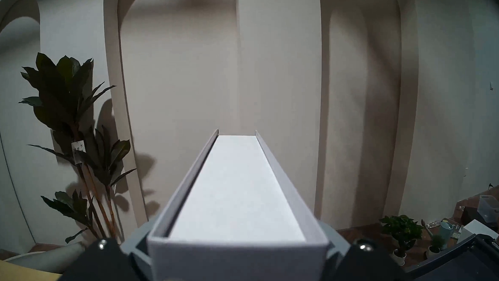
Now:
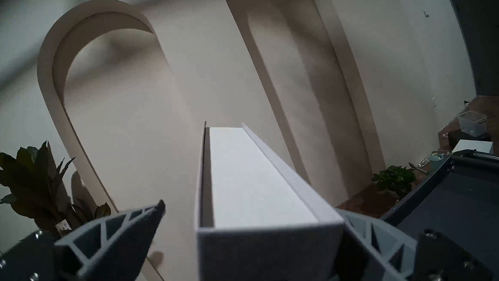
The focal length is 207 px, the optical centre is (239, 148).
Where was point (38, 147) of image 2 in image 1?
[81, 62]
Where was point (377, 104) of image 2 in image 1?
[418, 151]
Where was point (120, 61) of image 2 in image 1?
[191, 8]
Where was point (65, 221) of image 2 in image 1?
[82, 142]
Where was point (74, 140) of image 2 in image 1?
[119, 68]
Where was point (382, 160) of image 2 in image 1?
[398, 206]
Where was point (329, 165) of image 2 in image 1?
[347, 189]
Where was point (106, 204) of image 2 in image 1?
[127, 141]
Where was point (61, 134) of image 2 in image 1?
[109, 57]
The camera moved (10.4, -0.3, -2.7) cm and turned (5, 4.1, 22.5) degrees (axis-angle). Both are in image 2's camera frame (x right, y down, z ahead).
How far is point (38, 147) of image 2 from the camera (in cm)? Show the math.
Match in image 1: (81, 62)
Lens distortion: too large to triangulate
Depth ≈ 108.5 cm
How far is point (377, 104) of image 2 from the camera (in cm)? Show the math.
Match in image 1: (418, 151)
Lens distortion: too large to triangulate
Depth ≈ 157.6 cm
